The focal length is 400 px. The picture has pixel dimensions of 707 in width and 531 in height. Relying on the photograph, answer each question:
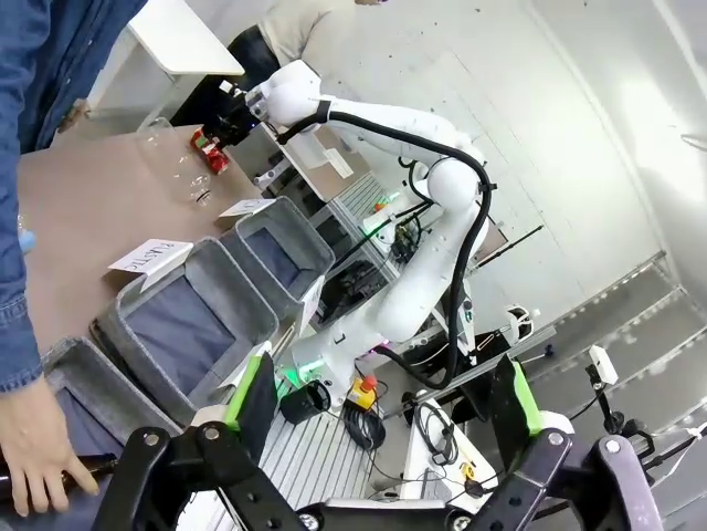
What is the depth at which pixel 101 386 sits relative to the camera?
452mm

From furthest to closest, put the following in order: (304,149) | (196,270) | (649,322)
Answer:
(649,322) > (304,149) > (196,270)

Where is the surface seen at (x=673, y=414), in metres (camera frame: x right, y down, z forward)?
(2.228, 0.995, 2.020)

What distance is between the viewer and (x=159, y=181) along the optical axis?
0.816m

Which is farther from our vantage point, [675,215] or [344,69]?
[344,69]

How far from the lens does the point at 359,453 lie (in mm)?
1075

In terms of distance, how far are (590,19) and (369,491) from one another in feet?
9.671

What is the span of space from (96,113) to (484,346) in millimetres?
2702

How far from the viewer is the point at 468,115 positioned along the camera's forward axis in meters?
3.284

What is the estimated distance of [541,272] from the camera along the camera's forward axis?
361.0cm

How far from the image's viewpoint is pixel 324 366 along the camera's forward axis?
1.038 m

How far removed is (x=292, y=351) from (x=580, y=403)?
110.53 inches

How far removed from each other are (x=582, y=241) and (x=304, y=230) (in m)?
3.302

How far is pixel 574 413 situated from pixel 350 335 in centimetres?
272.7

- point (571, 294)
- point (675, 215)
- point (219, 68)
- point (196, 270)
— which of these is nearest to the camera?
point (196, 270)

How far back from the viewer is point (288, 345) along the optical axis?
109.2cm

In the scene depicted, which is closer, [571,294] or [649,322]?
[649,322]

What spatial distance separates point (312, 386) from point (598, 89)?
3.268 meters

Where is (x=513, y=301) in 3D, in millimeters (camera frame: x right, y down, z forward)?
(1594, 300, 3787)

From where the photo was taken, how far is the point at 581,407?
2.771 meters

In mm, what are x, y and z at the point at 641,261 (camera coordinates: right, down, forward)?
(2885, -98, 3296)

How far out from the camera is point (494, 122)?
324.3 centimetres

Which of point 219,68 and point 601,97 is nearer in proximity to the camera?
point 219,68
